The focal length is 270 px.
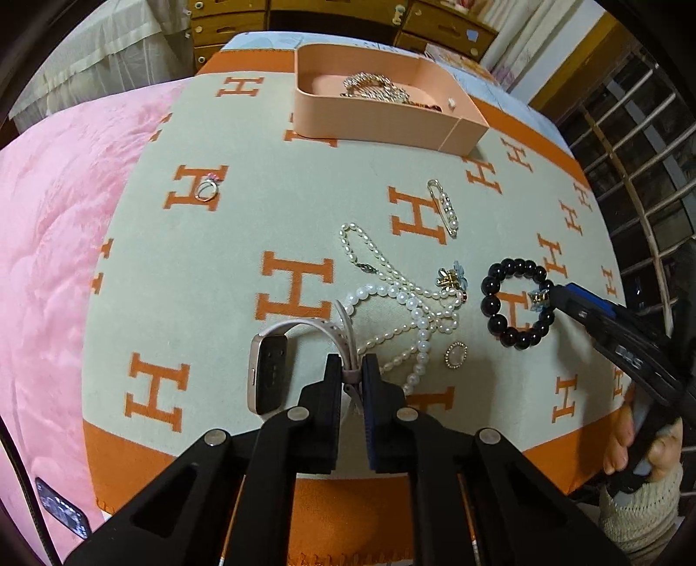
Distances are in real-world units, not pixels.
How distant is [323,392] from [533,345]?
0.615ft

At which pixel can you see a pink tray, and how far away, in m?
(383,117), 0.184 m

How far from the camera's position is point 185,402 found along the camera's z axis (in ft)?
0.436

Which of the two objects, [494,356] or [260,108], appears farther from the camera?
[260,108]

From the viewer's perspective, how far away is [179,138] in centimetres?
17.8

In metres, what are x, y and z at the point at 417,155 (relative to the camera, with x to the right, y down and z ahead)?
(0.066, -0.130, 0.219)

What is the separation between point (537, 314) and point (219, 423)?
267mm

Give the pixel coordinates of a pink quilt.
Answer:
(57, 243)

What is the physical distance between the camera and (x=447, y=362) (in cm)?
17.1

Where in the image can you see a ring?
[206,189]

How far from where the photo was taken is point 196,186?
17.0 cm

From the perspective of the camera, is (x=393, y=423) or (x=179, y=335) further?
(x=179, y=335)

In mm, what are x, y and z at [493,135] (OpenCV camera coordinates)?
(192, -210, 265)

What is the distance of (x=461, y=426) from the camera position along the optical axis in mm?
161

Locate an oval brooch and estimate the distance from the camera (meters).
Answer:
(455,355), 0.174 meters

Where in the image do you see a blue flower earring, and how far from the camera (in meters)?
[455,276], 0.185 meters

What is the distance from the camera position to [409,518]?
0.137 meters

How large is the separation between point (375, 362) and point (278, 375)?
6.2cm

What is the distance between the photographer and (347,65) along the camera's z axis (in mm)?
223

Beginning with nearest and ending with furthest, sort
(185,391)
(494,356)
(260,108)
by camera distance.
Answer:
(185,391), (494,356), (260,108)

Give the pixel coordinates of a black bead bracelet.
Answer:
(515, 302)

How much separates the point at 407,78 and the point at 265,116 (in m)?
0.187

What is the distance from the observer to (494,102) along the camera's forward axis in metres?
0.308
